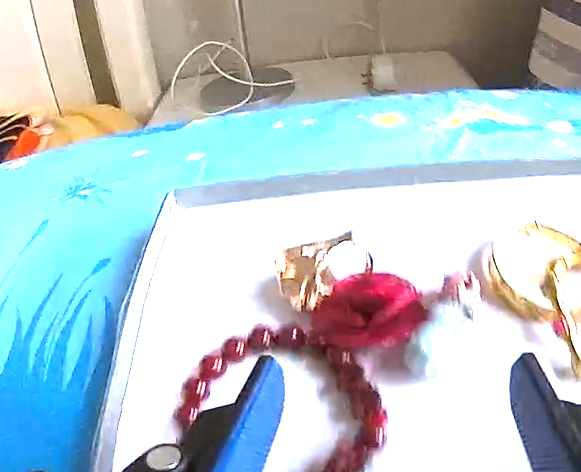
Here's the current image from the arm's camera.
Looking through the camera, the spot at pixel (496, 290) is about nineteen centimetres away.
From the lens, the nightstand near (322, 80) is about seventy-two centimetres away.
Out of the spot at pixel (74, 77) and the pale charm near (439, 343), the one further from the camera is the spot at pixel (74, 77).
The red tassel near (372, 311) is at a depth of eighteen centimetres.
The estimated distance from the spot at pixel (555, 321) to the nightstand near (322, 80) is sixty-two centimetres.
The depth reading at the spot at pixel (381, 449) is fifteen centimetres.
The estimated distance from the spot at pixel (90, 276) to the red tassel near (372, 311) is sixteen centimetres.
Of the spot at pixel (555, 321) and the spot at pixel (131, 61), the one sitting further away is the spot at pixel (131, 61).
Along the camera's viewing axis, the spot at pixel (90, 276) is twenty-four centimetres out.
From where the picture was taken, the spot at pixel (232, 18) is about sixty-eight centimetres away.
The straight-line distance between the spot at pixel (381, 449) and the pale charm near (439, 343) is four centimetres.
